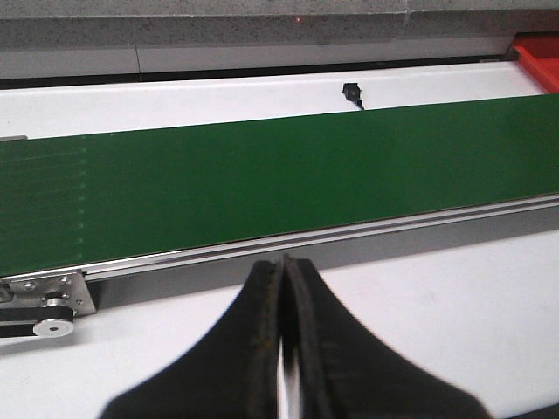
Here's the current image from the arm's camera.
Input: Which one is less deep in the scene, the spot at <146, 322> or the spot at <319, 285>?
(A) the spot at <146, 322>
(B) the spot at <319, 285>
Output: B
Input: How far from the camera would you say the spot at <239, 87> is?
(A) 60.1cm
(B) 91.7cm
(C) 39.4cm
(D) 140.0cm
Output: A
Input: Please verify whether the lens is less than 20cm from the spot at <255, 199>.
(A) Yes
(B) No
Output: B
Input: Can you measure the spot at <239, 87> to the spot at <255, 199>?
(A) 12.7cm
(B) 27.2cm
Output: B
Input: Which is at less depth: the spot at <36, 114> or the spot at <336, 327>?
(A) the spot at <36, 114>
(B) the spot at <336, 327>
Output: B
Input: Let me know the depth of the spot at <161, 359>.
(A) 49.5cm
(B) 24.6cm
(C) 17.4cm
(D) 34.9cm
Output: D
